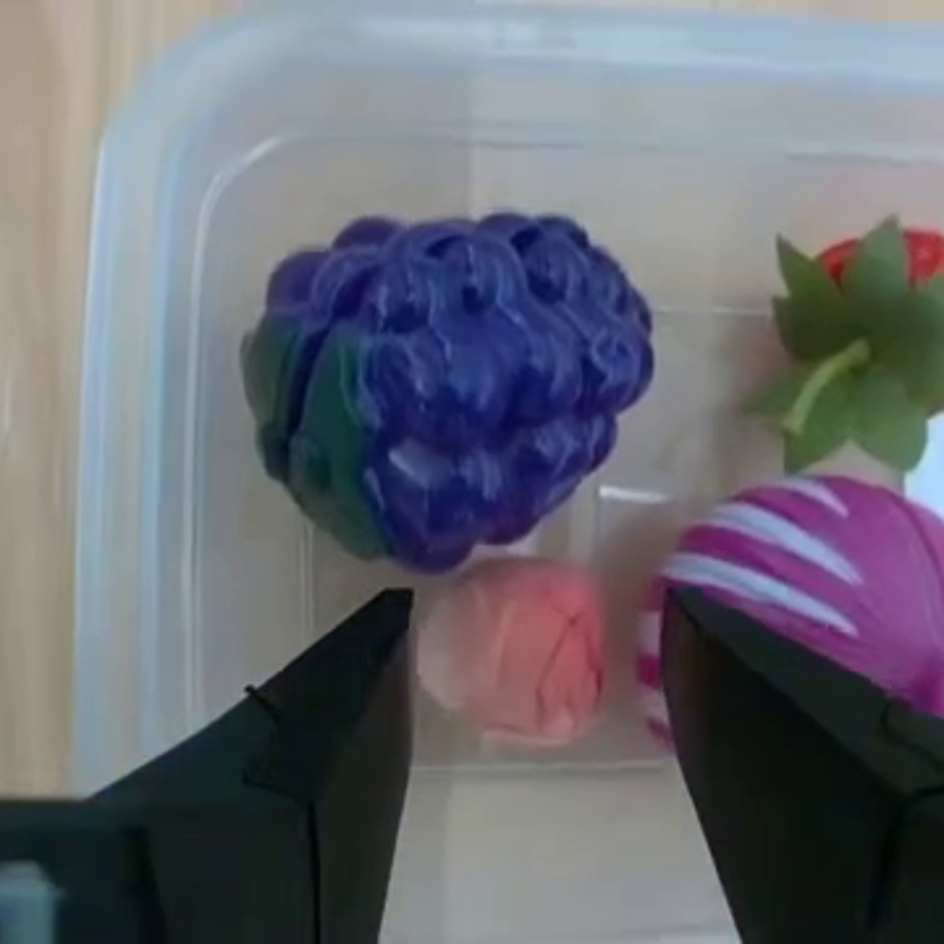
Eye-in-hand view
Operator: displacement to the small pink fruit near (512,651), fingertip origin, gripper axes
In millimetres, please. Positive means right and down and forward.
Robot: -2, 9, 7
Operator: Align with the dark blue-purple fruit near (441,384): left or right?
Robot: left
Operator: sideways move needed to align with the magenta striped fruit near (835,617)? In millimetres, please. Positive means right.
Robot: 39
